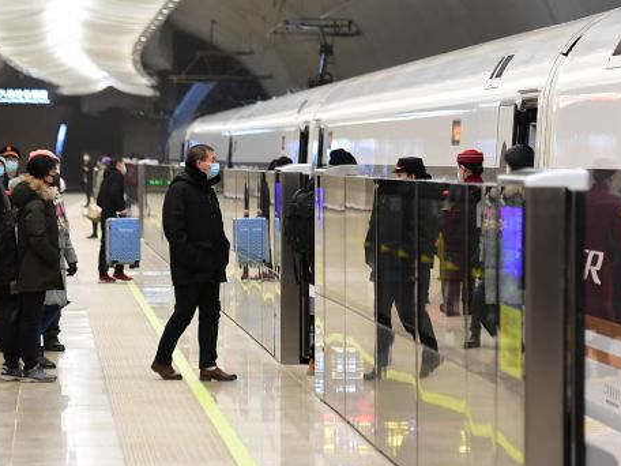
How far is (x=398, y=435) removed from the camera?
885 centimetres

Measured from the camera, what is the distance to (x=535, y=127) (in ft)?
45.6

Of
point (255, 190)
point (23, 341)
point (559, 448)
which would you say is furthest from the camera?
point (255, 190)

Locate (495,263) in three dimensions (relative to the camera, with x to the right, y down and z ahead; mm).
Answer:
(788, 131, 6911)

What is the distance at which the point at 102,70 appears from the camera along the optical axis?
51991 mm

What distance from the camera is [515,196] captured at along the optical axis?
655 cm

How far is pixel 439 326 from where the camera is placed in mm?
8021

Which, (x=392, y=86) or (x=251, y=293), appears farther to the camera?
(x=392, y=86)

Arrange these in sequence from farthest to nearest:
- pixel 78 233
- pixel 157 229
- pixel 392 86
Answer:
pixel 78 233 > pixel 157 229 > pixel 392 86

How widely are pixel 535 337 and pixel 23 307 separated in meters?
6.63

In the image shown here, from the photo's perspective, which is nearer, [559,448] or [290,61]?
[559,448]

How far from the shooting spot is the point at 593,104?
39.0 feet

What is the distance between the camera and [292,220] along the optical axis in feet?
41.4

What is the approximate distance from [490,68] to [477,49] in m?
1.77

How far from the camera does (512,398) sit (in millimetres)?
6536

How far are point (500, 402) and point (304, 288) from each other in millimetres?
6475

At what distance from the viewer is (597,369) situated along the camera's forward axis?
10918 millimetres

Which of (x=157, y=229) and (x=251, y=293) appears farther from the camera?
(x=157, y=229)

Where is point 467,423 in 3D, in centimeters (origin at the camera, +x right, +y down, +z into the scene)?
(72, 87, 737)

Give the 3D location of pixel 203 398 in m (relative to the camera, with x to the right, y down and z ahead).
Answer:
(-0.75, 1.16, 11.39)

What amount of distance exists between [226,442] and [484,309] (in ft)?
9.51

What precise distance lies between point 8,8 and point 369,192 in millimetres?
19730

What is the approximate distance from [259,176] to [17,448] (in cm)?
596
